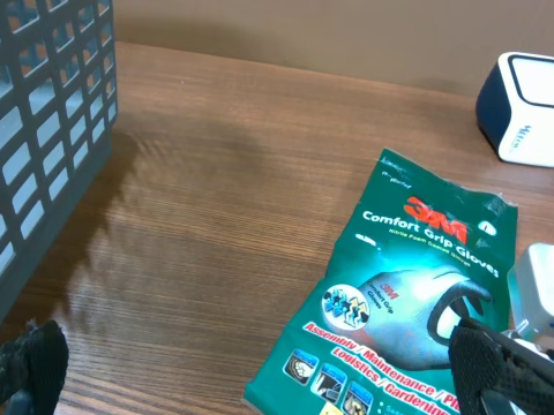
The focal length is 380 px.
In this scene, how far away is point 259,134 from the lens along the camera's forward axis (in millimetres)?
433

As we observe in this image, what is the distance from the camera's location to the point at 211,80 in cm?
52.2

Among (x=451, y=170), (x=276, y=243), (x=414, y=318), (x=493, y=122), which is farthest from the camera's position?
(x=493, y=122)

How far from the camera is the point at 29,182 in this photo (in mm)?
226

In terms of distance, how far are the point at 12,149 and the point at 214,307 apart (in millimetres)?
157

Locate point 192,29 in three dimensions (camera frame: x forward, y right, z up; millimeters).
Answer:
(567, -131, 274)

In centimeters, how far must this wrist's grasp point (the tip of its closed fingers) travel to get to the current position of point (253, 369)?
15.6

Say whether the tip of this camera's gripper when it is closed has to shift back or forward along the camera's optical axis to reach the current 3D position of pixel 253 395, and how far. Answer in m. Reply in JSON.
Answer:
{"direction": "forward", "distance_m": 0.103}

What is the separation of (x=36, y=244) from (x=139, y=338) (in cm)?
9.7

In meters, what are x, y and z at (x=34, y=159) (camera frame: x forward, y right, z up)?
(0.218, -0.147, 0.029)

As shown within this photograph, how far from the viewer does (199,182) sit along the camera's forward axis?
35.9cm

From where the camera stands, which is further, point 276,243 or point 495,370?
point 276,243

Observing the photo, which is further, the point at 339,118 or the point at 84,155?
the point at 339,118

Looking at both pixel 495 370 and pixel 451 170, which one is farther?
pixel 451 170

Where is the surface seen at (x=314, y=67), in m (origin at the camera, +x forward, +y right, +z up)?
(0.585, 0.058, 0.218)

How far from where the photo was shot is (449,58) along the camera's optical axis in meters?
0.55

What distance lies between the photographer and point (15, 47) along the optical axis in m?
0.18

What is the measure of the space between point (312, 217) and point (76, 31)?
0.23m

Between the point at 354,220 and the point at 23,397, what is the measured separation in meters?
0.27

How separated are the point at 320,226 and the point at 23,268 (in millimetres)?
229

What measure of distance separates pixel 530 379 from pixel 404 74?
0.57m

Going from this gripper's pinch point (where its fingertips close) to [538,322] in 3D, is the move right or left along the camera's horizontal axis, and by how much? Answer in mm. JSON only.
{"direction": "right", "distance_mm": 114}

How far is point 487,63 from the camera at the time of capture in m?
0.55

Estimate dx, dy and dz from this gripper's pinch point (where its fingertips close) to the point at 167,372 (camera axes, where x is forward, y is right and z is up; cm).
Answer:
(13.1, -6.2, -6.8)

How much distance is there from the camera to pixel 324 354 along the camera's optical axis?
0.22 meters

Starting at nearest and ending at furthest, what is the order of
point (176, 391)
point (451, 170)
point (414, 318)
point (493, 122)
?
point (176, 391) < point (414, 318) < point (451, 170) < point (493, 122)

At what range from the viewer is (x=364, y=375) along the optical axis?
0.22 meters
